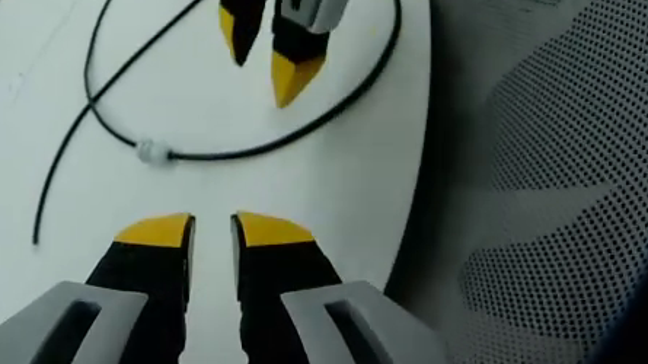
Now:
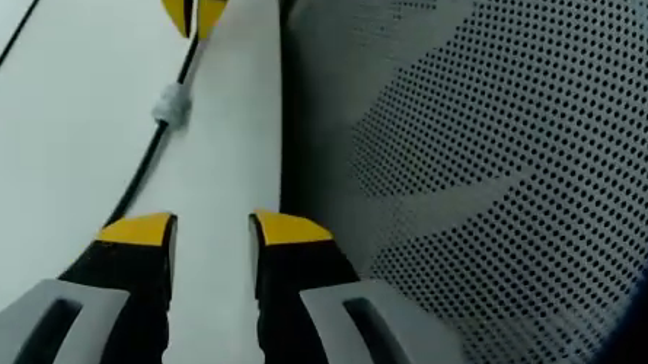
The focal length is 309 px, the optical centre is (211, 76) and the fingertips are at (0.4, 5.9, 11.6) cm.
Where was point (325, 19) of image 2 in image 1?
[462, 4]
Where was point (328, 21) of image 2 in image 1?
[464, 5]
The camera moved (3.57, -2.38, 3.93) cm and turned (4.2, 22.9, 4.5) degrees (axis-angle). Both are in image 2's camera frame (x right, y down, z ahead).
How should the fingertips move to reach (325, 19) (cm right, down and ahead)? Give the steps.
Same point in image 1: (462, 4)
Lens distortion: too large to triangulate
Depth by eye ~ 21.8 cm
Right of the camera ~ 8.5 cm
Down from the camera ~ -4.3 cm
Offset = (right, down, depth) - fingertips = (8.5, -4.3, 21.8) - (0.4, 5.9, 11.6) = (8.1, -10.2, 10.2) cm
Between the fingers? no
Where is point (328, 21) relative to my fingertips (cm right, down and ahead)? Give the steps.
Same point in image 1: (464, 5)
Lens distortion: too large to triangulate
Depth by eye ~ 21.4 cm
Right of the camera ~ 8.6 cm
Down from the camera ~ -4.1 cm
Offset = (right, down, depth) - fingertips = (8.6, -4.1, 21.4) - (0.4, 5.9, 11.6) = (8.2, -10.0, 9.8) cm
Between the fingers? no
